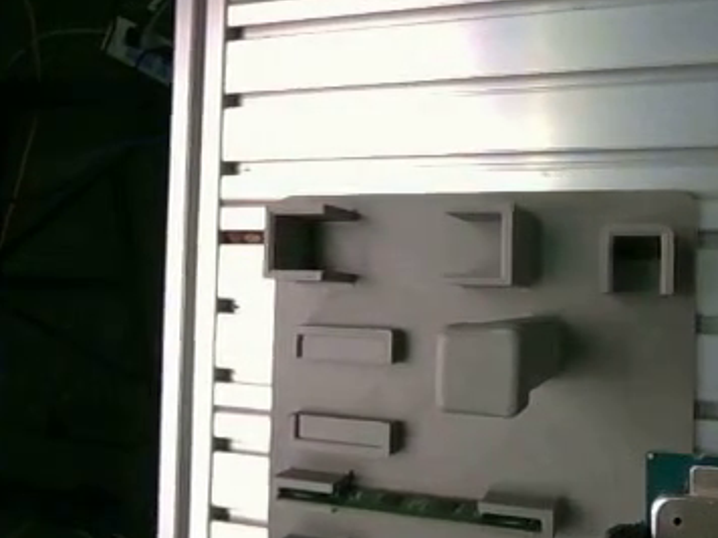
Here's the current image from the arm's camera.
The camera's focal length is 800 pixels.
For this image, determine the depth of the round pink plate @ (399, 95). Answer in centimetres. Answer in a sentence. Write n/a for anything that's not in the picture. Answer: n/a
what is distance of pixel (111, 1) to the camera
Answer in centimetres. Answer in a sentence. Answer: Its depth is about 142.2 centimetres.
Pixel (519, 442) from pixel (551, 277), distance? Answer in centimetres. Tell me briefly. Answer: roughly 7.5 centimetres
Find a plate. Give the pixel, then the depth in centimetres. Write n/a for anything that's not in the picture. Answer: (579, 273), 34.6 centimetres
